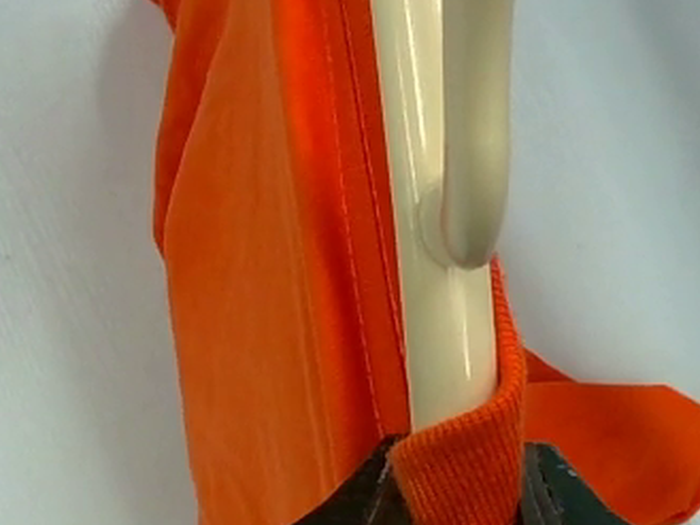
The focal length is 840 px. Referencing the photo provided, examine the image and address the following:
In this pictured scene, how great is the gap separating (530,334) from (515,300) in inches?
0.84

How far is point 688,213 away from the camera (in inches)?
20.35

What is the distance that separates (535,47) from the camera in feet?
1.688

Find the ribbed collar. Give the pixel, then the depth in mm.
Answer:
(471, 492), 101 mm

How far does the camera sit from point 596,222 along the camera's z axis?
0.499 metres

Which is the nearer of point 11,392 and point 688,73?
point 11,392

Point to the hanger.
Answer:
[432, 151]

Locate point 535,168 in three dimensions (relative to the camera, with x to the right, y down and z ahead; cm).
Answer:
(11.1, -5.5, 49.6)

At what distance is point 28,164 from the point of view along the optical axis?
16.91 inches

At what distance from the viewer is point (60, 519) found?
39.6cm

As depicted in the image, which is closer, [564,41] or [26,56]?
[26,56]

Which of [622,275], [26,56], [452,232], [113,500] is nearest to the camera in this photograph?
[452,232]

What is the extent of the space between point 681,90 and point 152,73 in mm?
327

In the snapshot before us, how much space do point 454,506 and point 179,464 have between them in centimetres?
33.3

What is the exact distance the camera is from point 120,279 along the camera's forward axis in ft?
1.399

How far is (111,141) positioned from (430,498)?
0.372m

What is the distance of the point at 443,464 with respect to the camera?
0.103 metres

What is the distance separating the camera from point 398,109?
0.382 ft

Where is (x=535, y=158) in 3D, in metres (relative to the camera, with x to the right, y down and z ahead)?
(0.111, -0.062, 0.498)
